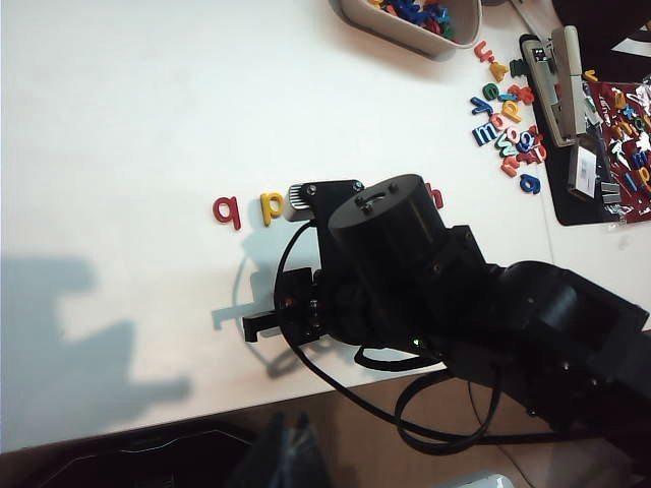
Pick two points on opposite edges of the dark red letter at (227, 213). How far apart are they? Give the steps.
True span ≈ 2.3 cm
Edges: (214, 216), (238, 212)
Span in the image = √((238 − 214)² + (216 − 212)²) = 24 px
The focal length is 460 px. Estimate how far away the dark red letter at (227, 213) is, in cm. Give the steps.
Distance from the camera = focal length × true span / span in the image = 460 × 2.3 / 24 = 44.1 cm
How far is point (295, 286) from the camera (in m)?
0.36
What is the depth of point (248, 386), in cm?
42.2
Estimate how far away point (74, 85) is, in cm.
40.4
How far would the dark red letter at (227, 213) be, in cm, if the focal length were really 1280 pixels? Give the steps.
Distance from the camera = focal length × true span / span in the image = 1280 × 2.3 / 24 = 122.7 cm
